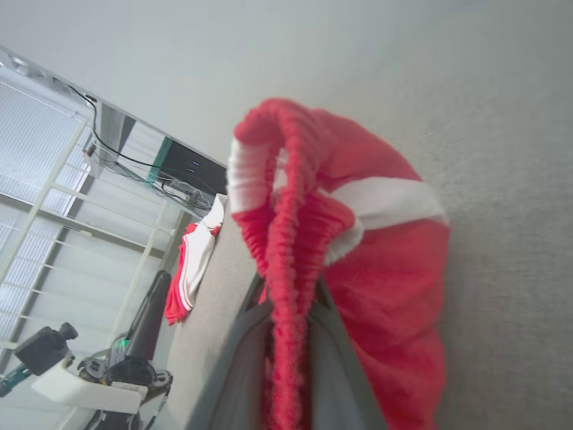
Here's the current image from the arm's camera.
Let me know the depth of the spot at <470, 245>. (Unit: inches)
It's 7 in away.
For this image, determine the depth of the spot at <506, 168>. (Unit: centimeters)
Around 17 cm.
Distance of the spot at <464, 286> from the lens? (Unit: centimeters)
Approximately 16 cm.
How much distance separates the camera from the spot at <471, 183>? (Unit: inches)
Approximately 7 in.
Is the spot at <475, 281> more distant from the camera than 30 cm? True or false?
False.
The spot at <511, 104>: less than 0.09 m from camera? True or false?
False.
